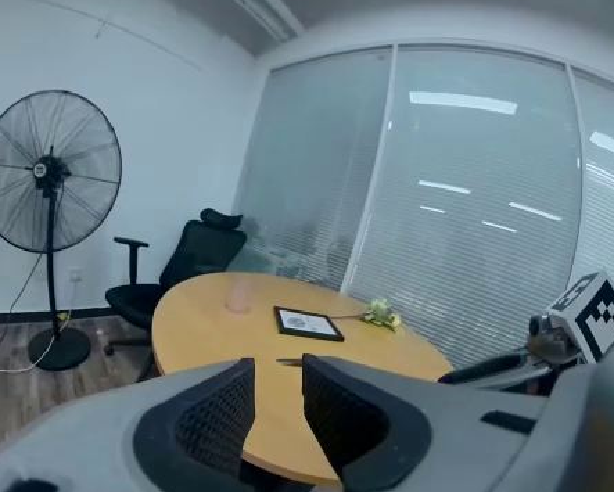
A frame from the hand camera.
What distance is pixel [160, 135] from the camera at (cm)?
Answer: 116.7 centimeters
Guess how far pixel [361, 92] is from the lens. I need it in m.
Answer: 1.197 meters
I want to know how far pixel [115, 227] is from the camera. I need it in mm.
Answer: 1072 millimeters
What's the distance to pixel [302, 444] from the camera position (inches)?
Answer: 9.3 inches
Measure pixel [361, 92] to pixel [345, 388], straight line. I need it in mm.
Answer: 1576 millimeters
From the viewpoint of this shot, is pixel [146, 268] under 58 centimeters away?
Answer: no
